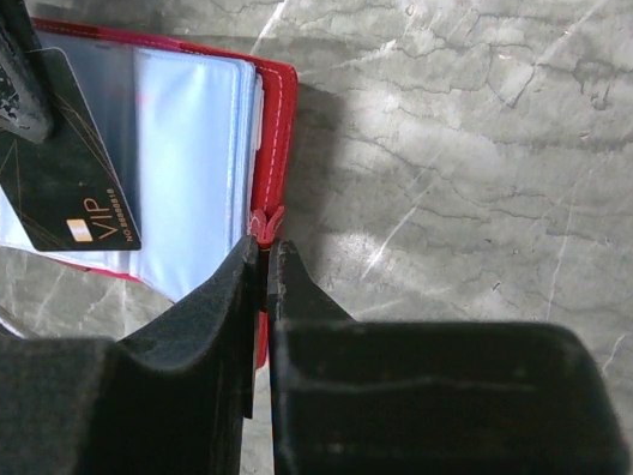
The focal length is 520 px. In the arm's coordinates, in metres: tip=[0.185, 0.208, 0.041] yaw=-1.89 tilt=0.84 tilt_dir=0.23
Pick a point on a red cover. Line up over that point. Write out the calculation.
Red cover: pixel (277, 73)
Going straight down, the gripper lands at: (322, 223)
Gap right in the picture ≈ -0.010 m
Gap up in the picture ≈ 0.049 m
Picture right, in the arm's axes = (cos(yaw), sin(yaw)) = (cos(-1.89), sin(-1.89)) = (-0.314, -0.949)
Picture up, in the arm's axes = (-sin(yaw), cos(yaw)) = (0.949, -0.314)
Move = gap right * picture right + gap up * picture up = -0.010 * (-0.314, -0.949) + 0.049 * (0.949, -0.314) = (0.050, -0.006) m
Goal = tip + move = (0.185, 0.208) + (0.050, -0.006) = (0.235, 0.202) m
Length of the move = sqrt(0.050^2 + (-0.006)^2) = 0.050 m
Already lined up (within 0.02 m)? 0.050 >= 0.02, so no
